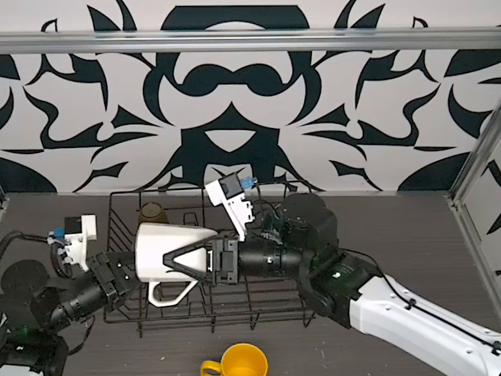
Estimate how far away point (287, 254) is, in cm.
64.5
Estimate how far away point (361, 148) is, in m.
1.181
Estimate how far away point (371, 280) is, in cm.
59.1
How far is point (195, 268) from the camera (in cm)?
65.4
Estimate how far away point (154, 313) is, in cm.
96.8
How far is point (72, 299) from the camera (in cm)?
66.5
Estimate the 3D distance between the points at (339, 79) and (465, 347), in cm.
71.4
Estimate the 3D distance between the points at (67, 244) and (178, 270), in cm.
18.4
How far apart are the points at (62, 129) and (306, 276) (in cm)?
76.5
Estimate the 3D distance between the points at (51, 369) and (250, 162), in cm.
75.1
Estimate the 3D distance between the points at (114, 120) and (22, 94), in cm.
20.2
